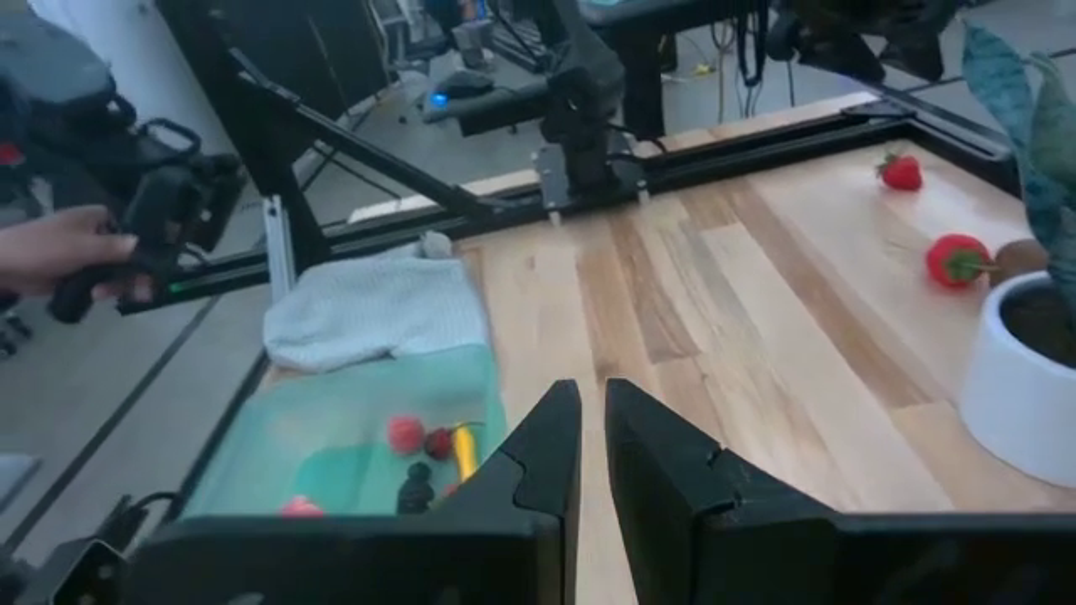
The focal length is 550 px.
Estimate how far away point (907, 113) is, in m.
0.64
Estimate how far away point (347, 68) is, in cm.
451.4
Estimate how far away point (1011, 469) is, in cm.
29.7
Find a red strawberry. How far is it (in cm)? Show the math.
Position in the image: (959, 254)
Edges: (937, 241), (976, 280)
Apparent size = √((976 − 937)² + (280 − 241)²) = 55 px
Physical size ≈ 3.9 cm
Depth = focal length × physical size / apparent size = 550 × 3.9 / 55 = 39.0 cm
